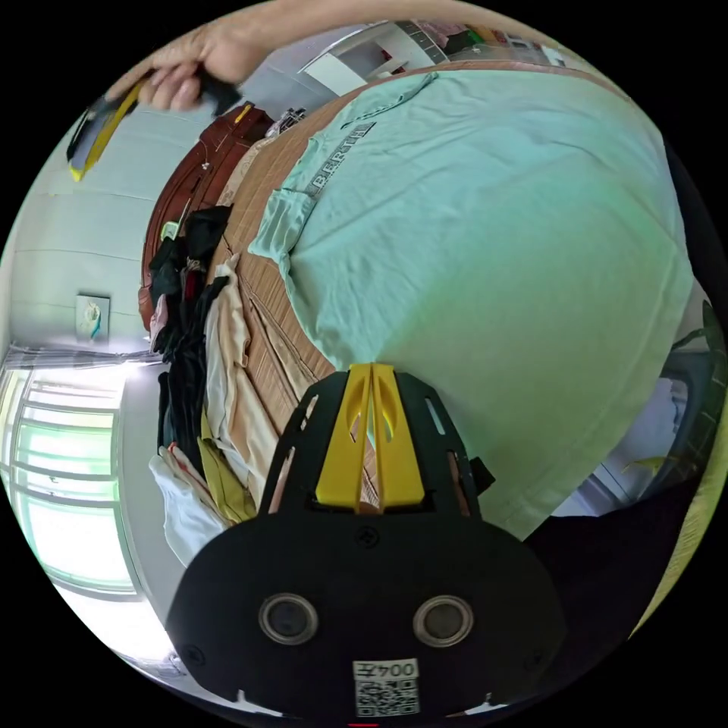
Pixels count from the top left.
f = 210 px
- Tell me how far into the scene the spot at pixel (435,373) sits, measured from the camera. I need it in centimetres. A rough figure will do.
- Approximately 16 cm
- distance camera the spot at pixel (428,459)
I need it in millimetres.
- Approximately 73 mm
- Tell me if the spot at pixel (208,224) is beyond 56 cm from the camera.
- Yes
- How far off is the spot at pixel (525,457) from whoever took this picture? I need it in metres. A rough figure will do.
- Approximately 0.11 m
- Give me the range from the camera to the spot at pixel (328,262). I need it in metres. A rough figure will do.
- Approximately 0.29 m
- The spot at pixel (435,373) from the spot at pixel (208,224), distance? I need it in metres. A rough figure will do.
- Approximately 1.83 m
